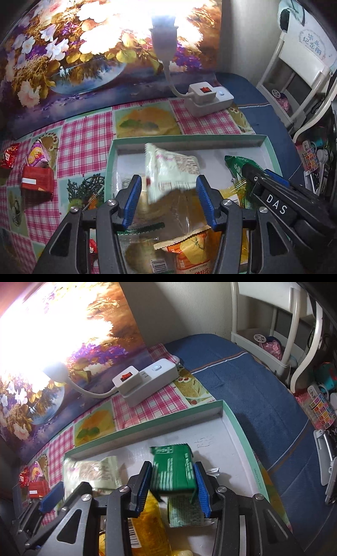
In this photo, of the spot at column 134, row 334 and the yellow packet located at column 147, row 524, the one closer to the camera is the yellow packet located at column 147, row 524.
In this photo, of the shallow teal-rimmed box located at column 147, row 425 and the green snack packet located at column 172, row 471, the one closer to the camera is the green snack packet.
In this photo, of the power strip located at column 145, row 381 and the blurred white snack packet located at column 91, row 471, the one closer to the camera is the blurred white snack packet.
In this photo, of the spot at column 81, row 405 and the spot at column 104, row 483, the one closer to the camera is the spot at column 104, row 483.
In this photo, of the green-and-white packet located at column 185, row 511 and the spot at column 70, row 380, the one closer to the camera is the green-and-white packet located at column 185, row 511.
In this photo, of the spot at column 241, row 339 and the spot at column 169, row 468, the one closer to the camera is the spot at column 169, row 468.
